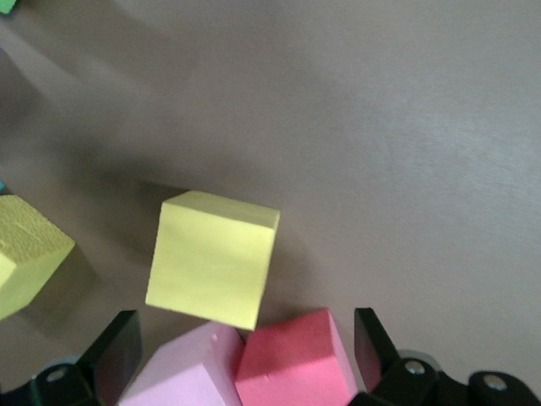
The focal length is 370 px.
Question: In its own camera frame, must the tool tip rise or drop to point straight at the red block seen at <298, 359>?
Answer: Down.

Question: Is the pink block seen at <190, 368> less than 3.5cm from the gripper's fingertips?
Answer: No.

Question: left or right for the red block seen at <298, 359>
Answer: Right.

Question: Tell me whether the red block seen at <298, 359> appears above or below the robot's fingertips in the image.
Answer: Below.

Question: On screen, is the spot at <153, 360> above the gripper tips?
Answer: No.

